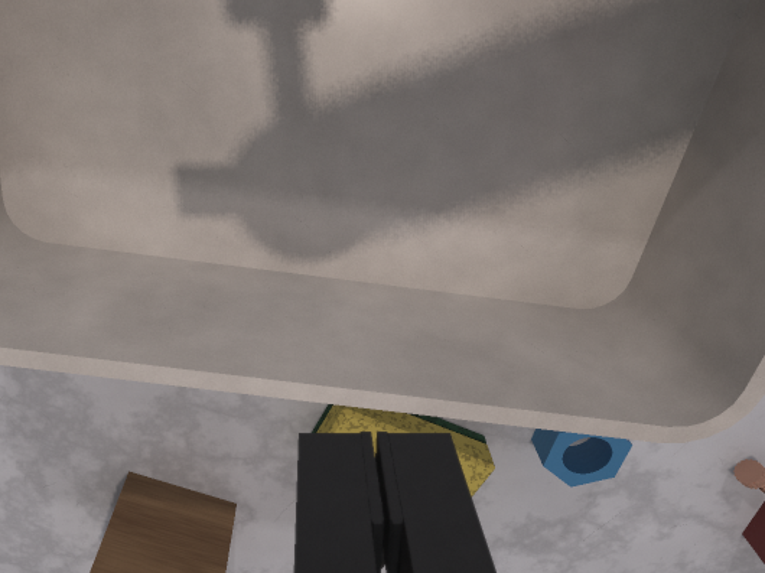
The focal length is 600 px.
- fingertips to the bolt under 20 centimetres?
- no
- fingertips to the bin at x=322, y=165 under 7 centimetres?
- no
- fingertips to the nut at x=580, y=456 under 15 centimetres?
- no
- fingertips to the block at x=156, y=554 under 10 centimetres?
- no
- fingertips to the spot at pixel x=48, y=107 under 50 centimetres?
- yes
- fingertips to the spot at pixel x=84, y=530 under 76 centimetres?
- yes
